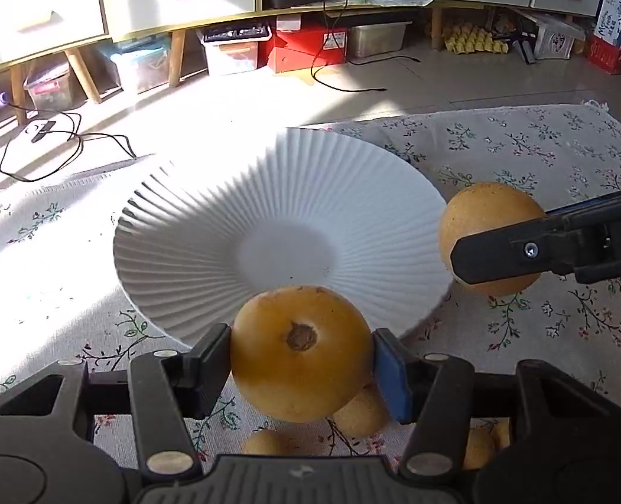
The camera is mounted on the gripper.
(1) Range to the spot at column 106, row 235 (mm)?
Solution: 288
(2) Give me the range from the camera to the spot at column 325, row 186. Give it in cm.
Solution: 31.4
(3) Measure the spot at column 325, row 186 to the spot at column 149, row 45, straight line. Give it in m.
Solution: 0.917
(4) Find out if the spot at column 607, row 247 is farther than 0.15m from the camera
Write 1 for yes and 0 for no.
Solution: 0
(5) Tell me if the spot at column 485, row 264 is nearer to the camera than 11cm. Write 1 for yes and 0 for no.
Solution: 0
